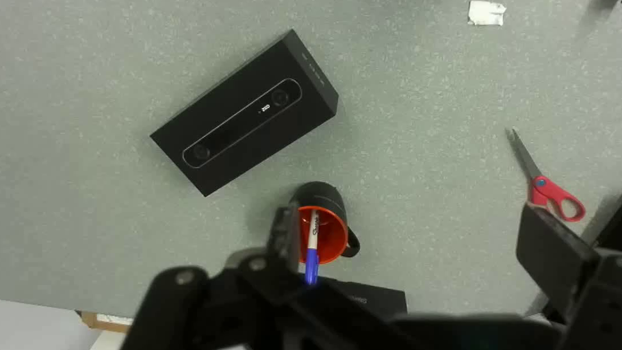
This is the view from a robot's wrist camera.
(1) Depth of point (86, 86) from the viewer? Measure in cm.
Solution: 56.6 centimeters
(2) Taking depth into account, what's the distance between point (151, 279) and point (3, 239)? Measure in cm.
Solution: 24.5 centimeters
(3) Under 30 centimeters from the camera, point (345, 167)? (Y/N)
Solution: N
